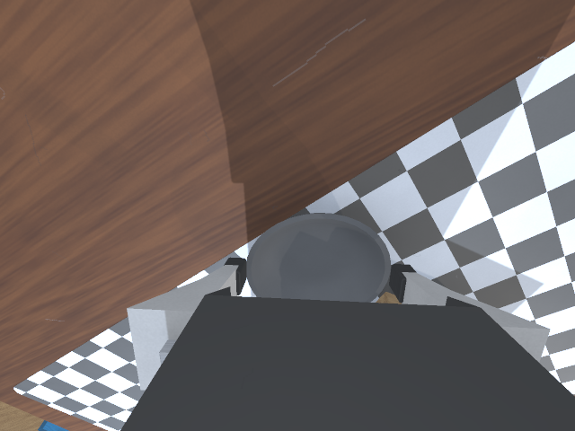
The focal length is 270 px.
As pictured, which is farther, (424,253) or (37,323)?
(37,323)

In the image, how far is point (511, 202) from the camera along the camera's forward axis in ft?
0.465

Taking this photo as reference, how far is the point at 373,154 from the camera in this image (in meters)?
0.130

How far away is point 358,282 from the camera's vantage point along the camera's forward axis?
0.162 meters

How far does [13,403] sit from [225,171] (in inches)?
14.33

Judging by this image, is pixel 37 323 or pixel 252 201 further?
pixel 37 323

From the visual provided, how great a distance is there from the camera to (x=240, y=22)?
0.340ft

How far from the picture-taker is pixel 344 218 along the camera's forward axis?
0.127 meters

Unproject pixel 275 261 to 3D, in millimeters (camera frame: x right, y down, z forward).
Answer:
(-7, 28, 161)

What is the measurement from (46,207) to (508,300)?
29.2cm

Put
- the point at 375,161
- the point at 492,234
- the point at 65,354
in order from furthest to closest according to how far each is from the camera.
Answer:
1. the point at 65,354
2. the point at 492,234
3. the point at 375,161

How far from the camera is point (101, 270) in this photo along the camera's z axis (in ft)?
0.575

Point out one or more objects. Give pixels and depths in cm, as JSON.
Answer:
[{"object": "bowl", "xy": [319, 259], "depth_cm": 16.0}]

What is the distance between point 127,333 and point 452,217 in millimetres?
243

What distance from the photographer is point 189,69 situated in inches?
4.43

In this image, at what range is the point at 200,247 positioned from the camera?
163 mm

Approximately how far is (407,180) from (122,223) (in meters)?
0.159

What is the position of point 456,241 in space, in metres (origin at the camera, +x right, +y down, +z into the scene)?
(0.098, 0.015, 0.156)
